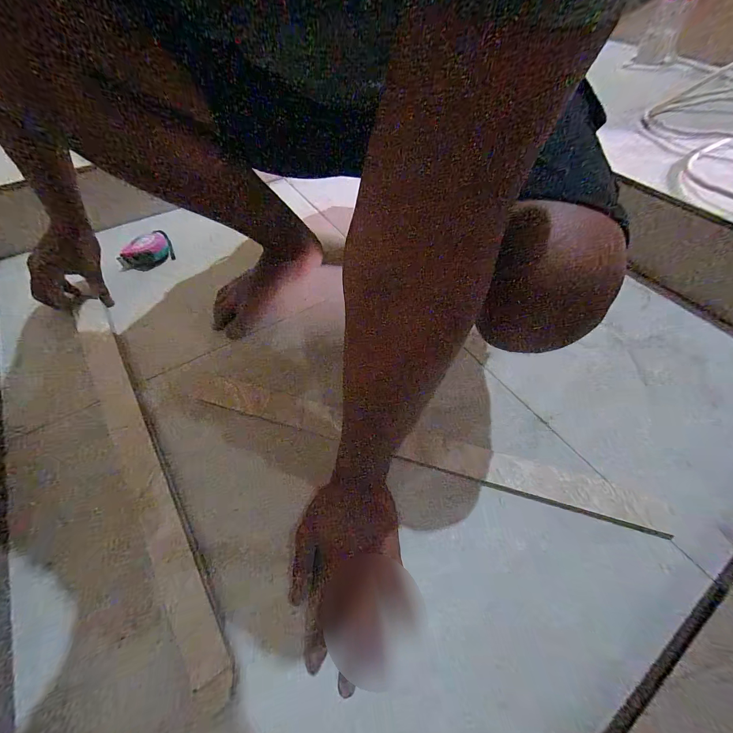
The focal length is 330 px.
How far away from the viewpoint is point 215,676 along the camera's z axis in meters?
0.289

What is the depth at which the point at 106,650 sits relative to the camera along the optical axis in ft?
1.002

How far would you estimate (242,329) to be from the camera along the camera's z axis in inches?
20.60

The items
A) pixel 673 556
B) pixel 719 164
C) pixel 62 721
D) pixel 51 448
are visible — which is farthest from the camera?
pixel 719 164

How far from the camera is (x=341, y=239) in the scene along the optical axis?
0.763 m

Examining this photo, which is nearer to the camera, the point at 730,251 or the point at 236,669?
the point at 236,669

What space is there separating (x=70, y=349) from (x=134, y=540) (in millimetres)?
328

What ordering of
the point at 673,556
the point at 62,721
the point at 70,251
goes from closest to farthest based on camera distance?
the point at 62,721, the point at 673,556, the point at 70,251

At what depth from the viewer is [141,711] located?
27.6 centimetres

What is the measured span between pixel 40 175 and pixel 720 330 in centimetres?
105.3

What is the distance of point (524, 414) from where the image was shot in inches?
17.95

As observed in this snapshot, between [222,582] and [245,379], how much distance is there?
24.8 centimetres

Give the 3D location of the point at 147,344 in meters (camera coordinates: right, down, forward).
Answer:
(-0.364, -0.037, 0.543)

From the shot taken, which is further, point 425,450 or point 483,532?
point 425,450

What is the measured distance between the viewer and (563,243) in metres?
0.238

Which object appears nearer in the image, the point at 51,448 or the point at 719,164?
the point at 51,448

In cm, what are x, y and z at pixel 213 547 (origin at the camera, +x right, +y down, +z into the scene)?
(-16.5, 19.4, 35.2)

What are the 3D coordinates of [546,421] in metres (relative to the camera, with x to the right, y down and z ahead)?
(0.247, 0.076, 0.449)

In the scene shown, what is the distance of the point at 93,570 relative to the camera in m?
0.344

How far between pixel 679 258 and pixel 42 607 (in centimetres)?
105.0

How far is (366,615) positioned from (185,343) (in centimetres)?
50.1

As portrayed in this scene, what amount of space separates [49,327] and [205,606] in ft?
1.675

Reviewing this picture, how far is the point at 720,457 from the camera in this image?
0.604m
